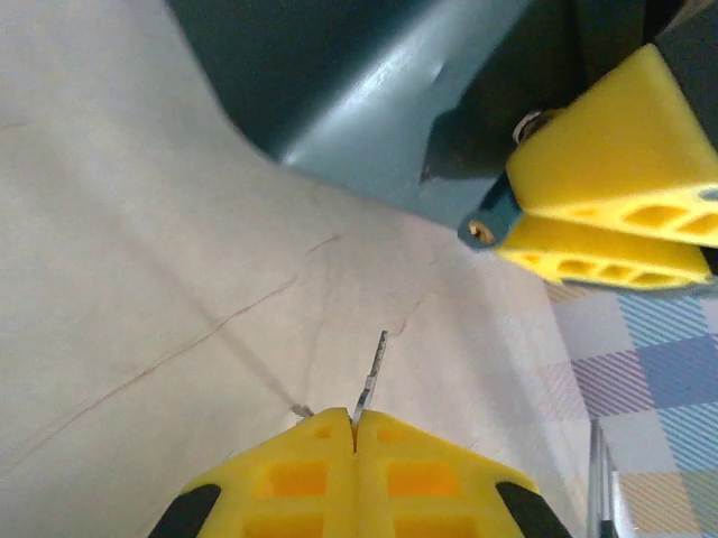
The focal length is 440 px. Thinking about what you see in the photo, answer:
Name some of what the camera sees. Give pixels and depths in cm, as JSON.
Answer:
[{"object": "key", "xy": [371, 368], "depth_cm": 16.2}]

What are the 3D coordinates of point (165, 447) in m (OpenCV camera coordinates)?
(-0.039, 0.037, 0.090)

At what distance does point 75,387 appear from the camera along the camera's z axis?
3.14 inches

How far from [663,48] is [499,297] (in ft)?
0.938

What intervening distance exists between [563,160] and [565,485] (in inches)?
14.05

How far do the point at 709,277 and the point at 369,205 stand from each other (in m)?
0.129

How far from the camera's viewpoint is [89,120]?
98 millimetres

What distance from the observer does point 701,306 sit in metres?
0.564

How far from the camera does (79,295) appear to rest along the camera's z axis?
85 millimetres

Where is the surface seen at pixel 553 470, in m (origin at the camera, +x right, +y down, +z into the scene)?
(0.157, 0.157, 0.342)

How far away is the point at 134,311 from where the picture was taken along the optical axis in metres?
0.094

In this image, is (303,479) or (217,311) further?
(217,311)

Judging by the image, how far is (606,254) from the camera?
0.119m

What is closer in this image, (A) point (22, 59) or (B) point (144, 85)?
(A) point (22, 59)

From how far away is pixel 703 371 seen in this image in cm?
57.1

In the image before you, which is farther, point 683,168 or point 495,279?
point 495,279

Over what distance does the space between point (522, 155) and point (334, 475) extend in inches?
3.21

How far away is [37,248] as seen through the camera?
0.267ft
